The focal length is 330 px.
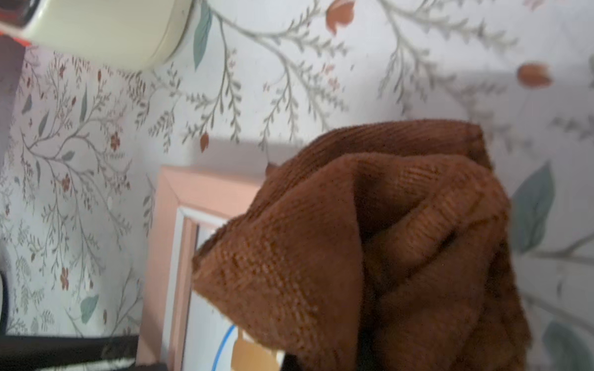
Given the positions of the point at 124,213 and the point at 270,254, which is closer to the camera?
the point at 270,254

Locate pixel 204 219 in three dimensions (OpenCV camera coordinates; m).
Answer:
(-0.045, 0.015, 0.175)

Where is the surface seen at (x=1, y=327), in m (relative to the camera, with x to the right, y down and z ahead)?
(-0.319, 0.141, 0.412)

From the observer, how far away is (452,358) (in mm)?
83

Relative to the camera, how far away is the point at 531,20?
0.312ft

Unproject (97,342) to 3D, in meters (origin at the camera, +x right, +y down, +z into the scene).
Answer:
(-0.102, 0.075, 0.192)

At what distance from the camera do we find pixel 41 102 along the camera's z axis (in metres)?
0.375

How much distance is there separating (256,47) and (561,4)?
13.2 cm

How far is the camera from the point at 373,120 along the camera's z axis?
5.10 inches

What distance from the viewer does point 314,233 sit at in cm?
7.8

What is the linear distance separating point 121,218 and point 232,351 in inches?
5.47

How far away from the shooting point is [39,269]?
35.2 centimetres

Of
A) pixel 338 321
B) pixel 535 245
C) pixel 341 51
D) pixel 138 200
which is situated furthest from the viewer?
pixel 138 200

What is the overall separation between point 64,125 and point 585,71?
0.387 metres

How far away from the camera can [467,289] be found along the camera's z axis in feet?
0.279

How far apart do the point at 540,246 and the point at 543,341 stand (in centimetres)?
2.6

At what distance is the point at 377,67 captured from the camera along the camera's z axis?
129mm

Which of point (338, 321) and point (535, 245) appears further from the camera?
point (535, 245)

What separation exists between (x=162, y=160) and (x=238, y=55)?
8.6cm

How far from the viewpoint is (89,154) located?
29.5 cm

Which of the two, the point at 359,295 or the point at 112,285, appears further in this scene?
the point at 112,285

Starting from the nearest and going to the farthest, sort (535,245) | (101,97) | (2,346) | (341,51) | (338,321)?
1. (338,321)
2. (535,245)
3. (341,51)
4. (2,346)
5. (101,97)
